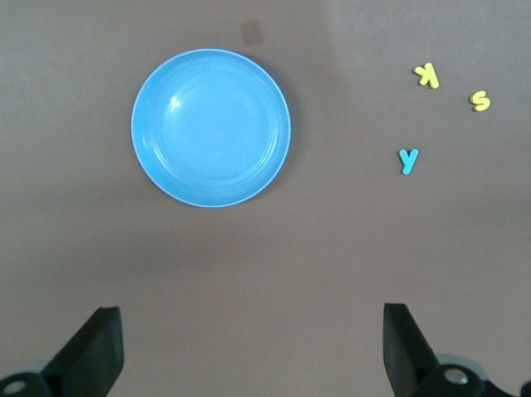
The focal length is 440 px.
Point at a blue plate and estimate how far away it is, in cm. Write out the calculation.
Location: (212, 125)
Edge pixels: (131, 127), (289, 127)
Size in the image = 289 - 131 = 158 px
Physical size: about 19.7 cm
Depth = focal length * physical size / size in the image = 440 * 19.7 / 158 = 54.9 cm
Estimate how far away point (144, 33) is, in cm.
55.8
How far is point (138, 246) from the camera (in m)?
0.591
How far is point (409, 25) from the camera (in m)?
0.554
